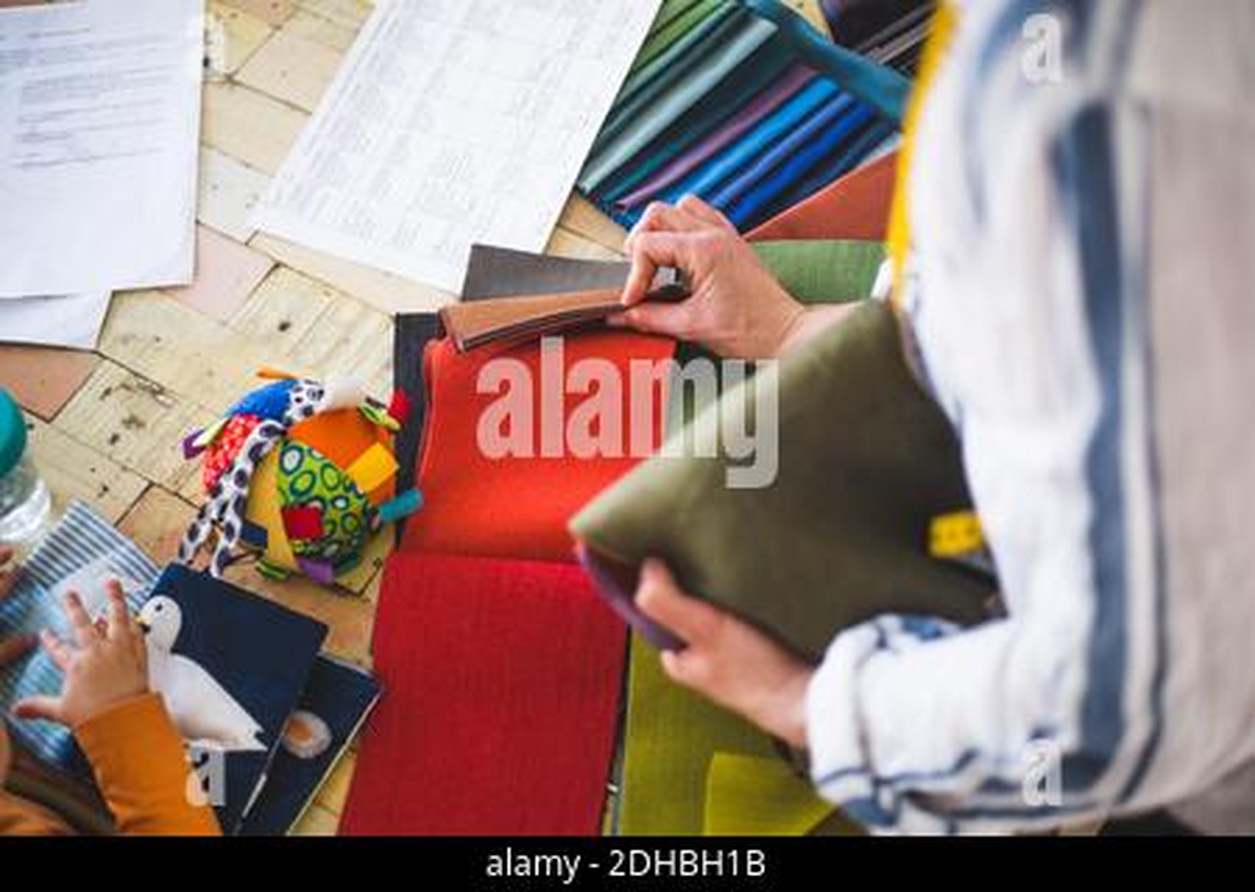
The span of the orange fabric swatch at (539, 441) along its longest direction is 0.223 m.
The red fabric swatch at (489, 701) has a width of 0.159 m.
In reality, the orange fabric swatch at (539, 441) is 0.143 m wide.
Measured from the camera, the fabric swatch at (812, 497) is 0.992 m away.
